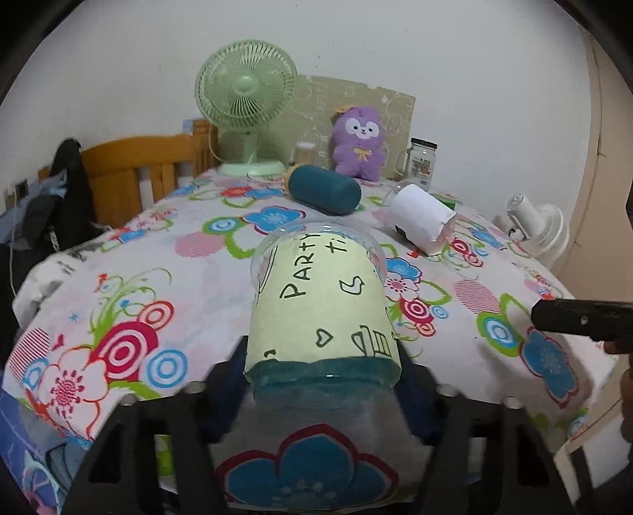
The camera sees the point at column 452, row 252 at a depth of 28.5 cm.
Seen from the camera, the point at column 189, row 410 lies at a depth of 6.1 cm.
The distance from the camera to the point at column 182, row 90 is 48.2 cm.
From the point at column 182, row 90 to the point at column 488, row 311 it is 86.9 cm.
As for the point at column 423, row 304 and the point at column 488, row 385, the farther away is the point at column 423, row 304.
